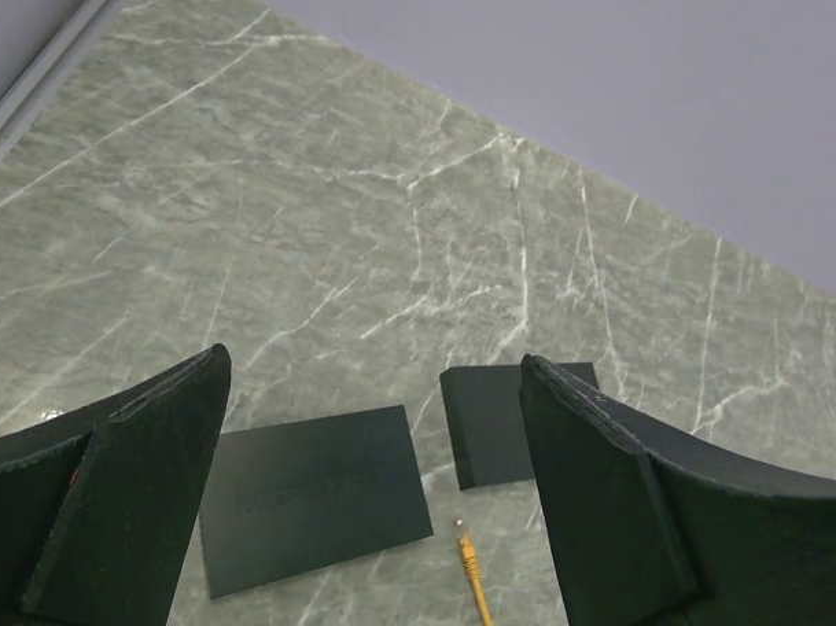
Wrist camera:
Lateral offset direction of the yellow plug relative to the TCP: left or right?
right

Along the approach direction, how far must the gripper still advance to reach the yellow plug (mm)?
34

